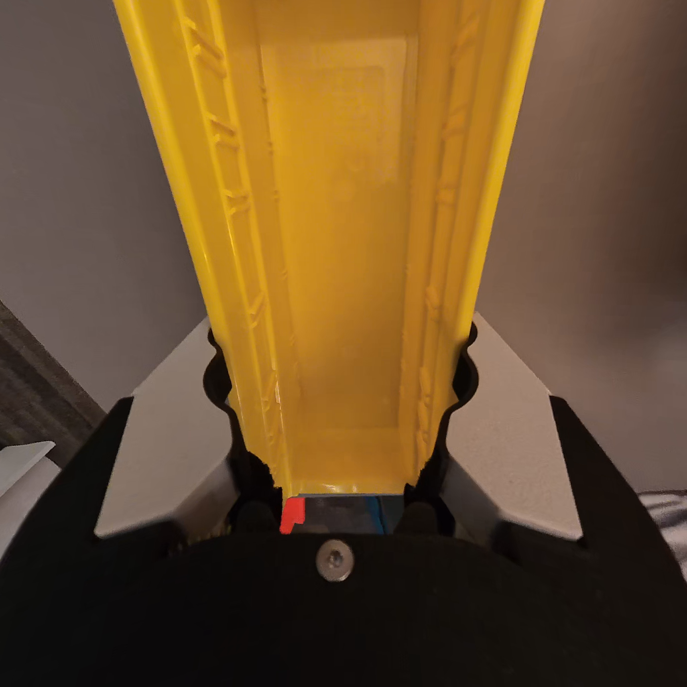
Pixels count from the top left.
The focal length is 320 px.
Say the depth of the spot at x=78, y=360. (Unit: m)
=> 0.360 metres.
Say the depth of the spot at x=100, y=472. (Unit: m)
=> 0.068 metres.
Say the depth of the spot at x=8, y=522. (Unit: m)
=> 1.783 metres.
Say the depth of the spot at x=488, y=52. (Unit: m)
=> 0.089 metres.
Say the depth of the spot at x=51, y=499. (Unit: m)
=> 0.064 metres.
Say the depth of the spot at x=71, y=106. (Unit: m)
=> 0.215 metres.
